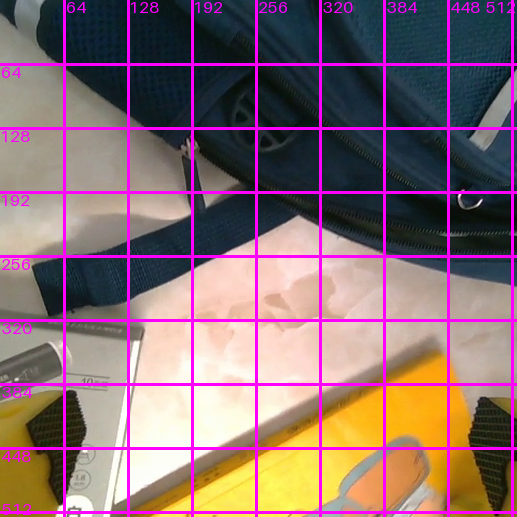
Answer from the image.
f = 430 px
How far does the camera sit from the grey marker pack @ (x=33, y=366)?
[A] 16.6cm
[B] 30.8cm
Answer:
A
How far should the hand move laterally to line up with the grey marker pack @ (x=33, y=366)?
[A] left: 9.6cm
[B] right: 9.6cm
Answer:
A
